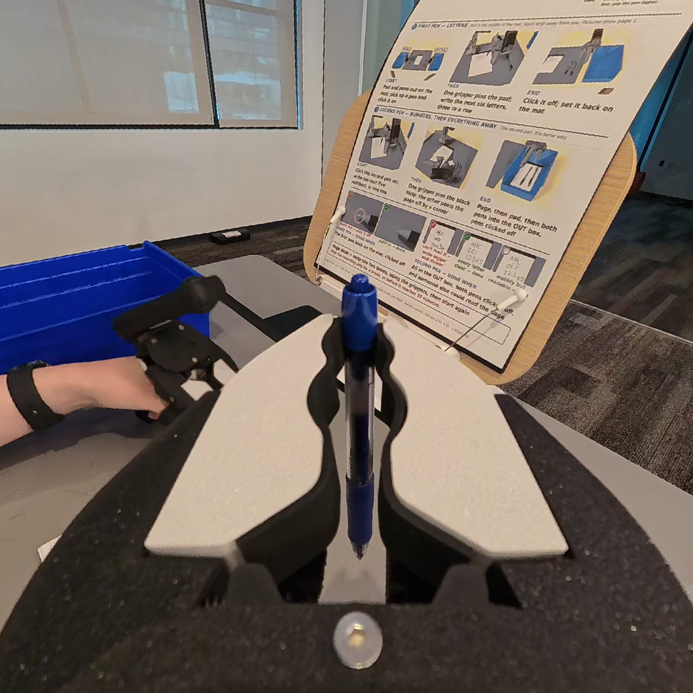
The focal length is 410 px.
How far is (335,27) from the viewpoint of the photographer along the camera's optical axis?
3075 millimetres

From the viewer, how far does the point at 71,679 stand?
4.8cm

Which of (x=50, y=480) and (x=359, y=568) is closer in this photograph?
(x=359, y=568)

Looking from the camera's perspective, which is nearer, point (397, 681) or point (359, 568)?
point (397, 681)

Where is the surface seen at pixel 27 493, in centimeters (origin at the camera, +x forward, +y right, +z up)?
(39.7, -30.3, -14.0)

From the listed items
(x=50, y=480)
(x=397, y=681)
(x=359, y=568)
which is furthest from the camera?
(x=50, y=480)

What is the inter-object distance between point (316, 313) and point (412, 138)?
0.357 m

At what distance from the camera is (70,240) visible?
8.670 feet

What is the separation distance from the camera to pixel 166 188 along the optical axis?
289.0cm

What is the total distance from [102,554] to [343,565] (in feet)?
1.077

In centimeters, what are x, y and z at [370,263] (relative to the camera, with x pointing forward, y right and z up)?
(46.6, 2.8, 9.4)

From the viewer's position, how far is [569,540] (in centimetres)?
6.2

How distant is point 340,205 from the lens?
505mm

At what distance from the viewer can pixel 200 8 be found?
2667 millimetres

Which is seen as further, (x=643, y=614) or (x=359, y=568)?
(x=359, y=568)

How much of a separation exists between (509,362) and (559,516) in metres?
0.306

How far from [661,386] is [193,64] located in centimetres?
332.0

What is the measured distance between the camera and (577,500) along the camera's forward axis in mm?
68

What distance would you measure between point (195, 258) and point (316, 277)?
2651 mm

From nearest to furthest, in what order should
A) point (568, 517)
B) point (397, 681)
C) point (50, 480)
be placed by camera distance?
point (397, 681), point (568, 517), point (50, 480)

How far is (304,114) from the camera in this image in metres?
3.346

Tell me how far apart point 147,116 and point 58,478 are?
2.969 metres

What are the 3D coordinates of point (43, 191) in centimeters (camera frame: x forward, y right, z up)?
(246.0, -174.9, 89.5)
